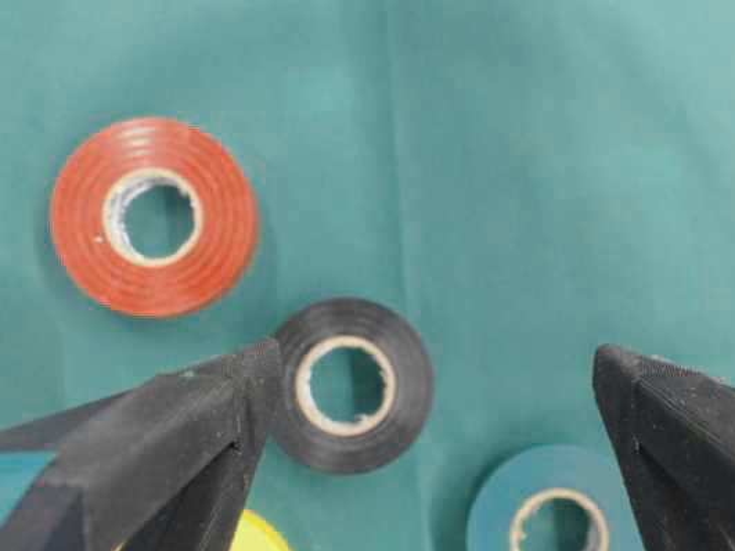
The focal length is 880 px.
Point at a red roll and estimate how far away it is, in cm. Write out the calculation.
Position in the image: (136, 155)
Opposite edges: (101, 131), (205, 305)
Apparent size = √((205 - 101)² + (305 - 131)²) = 203 px
True size ≈ 7.9 cm
Depth = focal length · true size / apparent size = 880 · 7.9 / 203 = 34.2 cm
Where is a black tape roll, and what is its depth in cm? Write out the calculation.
Position in the image: (330, 446)
Opposite edges: (352, 473), (355, 300)
Apparent size = √((355 - 352)² + (473 - 300)²) = 173 px
True size ≈ 6.6 cm
Depth = focal length · true size / apparent size = 880 · 6.6 / 173 = 33.6 cm
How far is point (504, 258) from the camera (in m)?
0.363
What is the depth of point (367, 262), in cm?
36.0
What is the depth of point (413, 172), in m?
0.362
